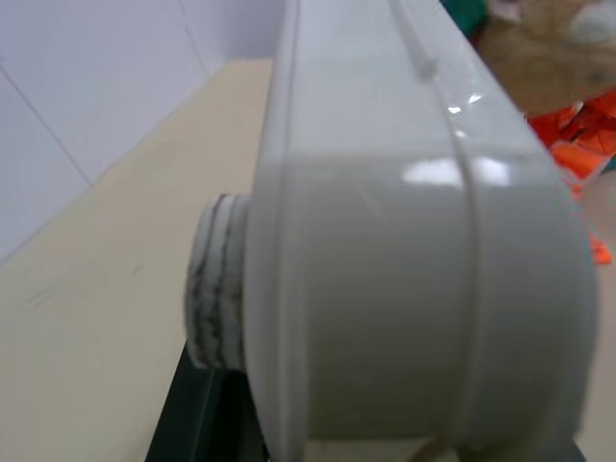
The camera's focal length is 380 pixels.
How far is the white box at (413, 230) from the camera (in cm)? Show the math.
True span ≈ 5.4 cm
Edge pixels: (247, 230), (585, 230)
Apparent span = 585 - 247 = 338 px
Depth = focal length · true span / apparent span = 380 · 5.4 / 338 = 6.1 cm
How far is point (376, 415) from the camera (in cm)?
6.3
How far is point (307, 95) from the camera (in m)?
0.067
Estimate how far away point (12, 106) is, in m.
0.378
